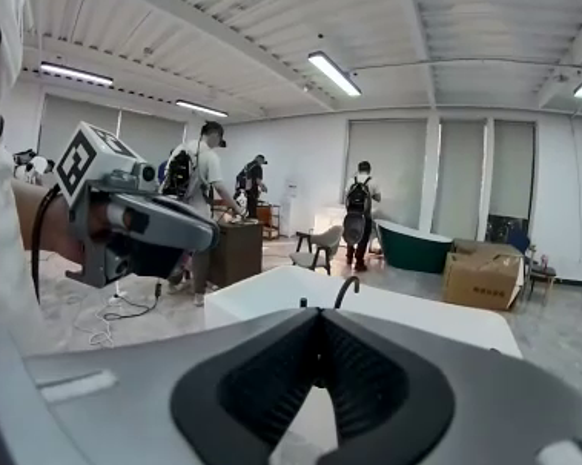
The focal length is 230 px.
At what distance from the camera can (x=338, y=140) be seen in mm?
4485

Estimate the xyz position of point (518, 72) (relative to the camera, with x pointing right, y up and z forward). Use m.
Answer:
(2.970, 2.018, 1.713)

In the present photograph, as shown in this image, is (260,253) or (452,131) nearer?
(260,253)

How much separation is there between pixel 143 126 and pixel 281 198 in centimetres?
411.5

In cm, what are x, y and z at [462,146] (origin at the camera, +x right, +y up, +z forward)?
(303.3, 145.5, 322.5)

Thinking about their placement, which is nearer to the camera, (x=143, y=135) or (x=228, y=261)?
(x=228, y=261)

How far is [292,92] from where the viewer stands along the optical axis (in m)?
4.10

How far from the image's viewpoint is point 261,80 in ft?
11.88

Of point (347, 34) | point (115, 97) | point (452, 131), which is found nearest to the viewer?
point (347, 34)

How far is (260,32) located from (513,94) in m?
3.97

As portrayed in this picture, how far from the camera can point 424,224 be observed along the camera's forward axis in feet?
12.37

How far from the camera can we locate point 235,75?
350.6cm

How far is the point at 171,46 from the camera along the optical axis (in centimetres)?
252.3

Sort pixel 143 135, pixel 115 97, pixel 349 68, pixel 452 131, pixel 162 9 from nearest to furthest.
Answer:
pixel 162 9, pixel 349 68, pixel 452 131, pixel 115 97, pixel 143 135

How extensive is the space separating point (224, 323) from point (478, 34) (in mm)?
3374

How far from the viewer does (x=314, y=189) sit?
4.97 m

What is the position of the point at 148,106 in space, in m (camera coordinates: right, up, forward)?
(-3.679, 2.992, 4.872)

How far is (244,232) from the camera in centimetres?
231.2

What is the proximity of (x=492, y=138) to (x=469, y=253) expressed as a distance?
2.10 meters

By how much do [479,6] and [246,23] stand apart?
244.9cm

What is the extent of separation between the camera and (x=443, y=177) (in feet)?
11.59

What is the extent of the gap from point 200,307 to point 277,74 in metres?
3.17

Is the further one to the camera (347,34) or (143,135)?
(143,135)
